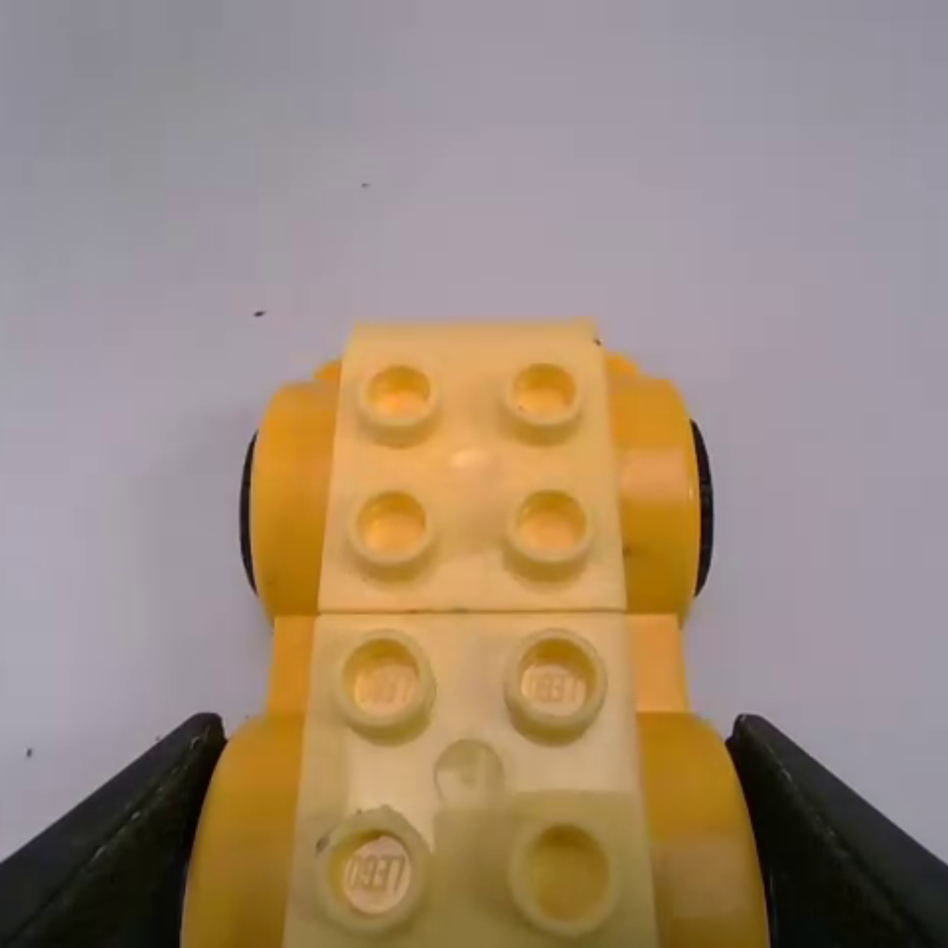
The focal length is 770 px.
How much space is there between your fingertips and the yellow taxi at x=473, y=467?
A) 0.069 m
B) 0.038 m
C) 0.021 m
D) 0.011 m
Answer:
B) 0.038 m
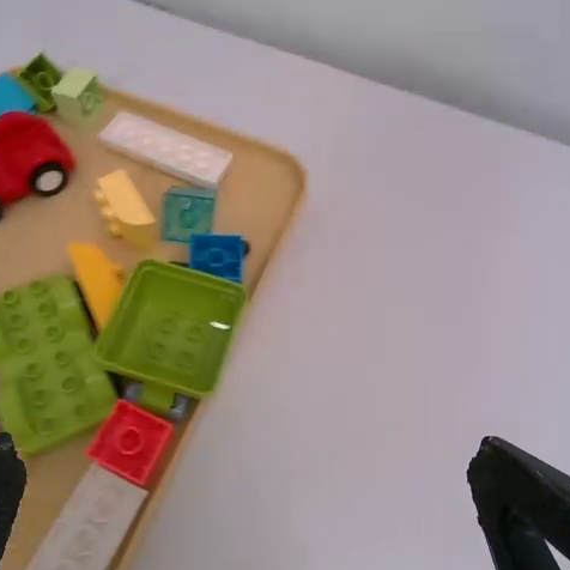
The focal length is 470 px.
How much space is there between your fingertips and the white plate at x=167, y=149?
A) 0.628 m
B) 0.920 m
C) 0.429 m
D) 0.293 m
Answer:
D) 0.293 m
